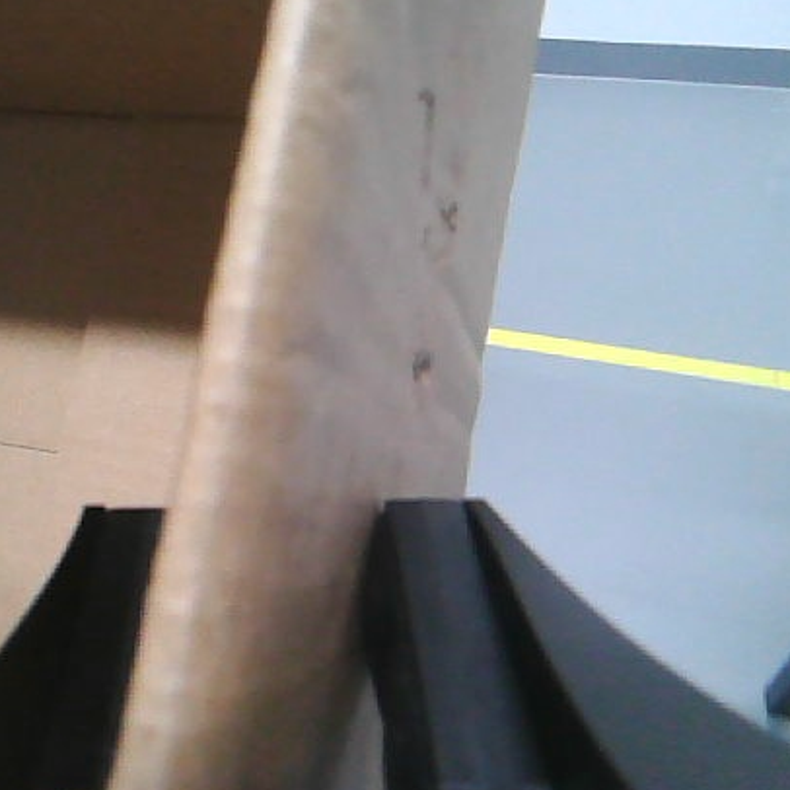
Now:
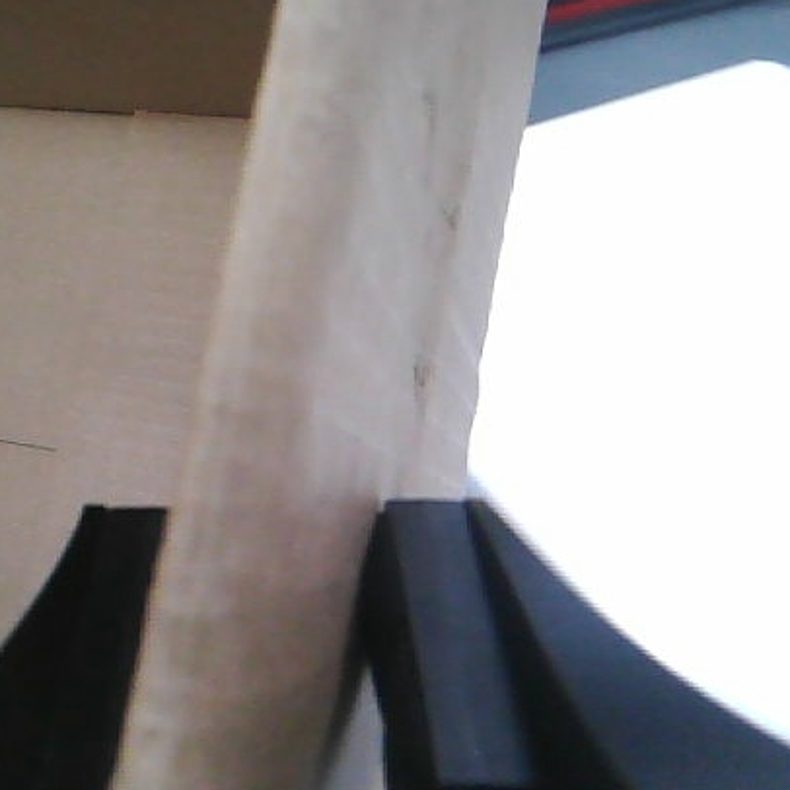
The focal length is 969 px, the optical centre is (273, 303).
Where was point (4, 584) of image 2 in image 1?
[5, 586]
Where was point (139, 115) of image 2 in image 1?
[139, 118]
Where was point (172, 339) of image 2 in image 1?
[172, 341]
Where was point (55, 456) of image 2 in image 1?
[55, 458]
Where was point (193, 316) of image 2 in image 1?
[193, 317]
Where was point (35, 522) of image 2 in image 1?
[36, 524]
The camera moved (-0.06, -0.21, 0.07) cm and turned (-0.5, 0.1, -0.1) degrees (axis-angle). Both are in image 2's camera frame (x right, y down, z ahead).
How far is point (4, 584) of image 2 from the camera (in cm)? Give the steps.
In image 1: (5, 586)
Lens distortion: small
Corrected for the turn = (5, 586) rotated by (0.5, -0.1, 0.1) degrees = (3, 577)
Parallax in y = 577 - 584 = -7 px, too small to triangulate
Depth: about 33.1 cm
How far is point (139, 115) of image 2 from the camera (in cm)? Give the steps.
In image 1: (139, 118)
Lens distortion: small
Corrected for the turn = (139, 118) rotated by (0.5, -0.1, 0.1) degrees = (137, 109)
Parallax in y = 109 - 115 = -6 px, too small to triangulate
Depth: about 36.2 cm
